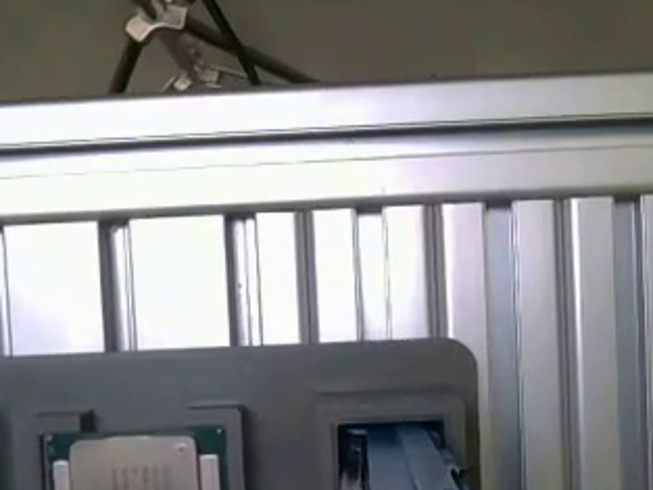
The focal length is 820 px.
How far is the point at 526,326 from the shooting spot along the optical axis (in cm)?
25.3

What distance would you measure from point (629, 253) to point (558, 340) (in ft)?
0.117

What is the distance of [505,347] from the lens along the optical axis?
253 mm

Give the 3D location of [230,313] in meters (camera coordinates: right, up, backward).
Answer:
(-0.030, -0.022, -0.255)

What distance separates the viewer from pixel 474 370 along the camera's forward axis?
24.7 centimetres

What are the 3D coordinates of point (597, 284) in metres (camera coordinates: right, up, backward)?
(0.085, -0.013, -0.254)

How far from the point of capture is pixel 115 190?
0.260m

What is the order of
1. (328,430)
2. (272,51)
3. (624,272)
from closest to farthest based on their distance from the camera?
(328,430) < (624,272) < (272,51)

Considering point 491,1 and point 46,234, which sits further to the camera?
point 491,1

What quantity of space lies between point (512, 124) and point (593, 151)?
0.027 m

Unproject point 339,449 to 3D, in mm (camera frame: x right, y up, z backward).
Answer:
(4, -59, -229)

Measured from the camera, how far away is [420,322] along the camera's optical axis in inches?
9.98

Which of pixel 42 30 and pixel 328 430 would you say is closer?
pixel 328 430

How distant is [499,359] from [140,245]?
0.118 meters

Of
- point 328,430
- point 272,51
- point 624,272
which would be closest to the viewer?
point 328,430

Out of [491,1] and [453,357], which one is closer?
[453,357]

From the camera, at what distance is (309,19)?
1045 mm

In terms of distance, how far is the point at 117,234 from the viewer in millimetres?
261

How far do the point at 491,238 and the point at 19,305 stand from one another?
0.490 feet

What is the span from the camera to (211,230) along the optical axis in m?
0.258

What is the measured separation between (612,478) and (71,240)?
0.185m

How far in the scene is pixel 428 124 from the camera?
10.18 inches

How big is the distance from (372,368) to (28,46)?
0.950 metres
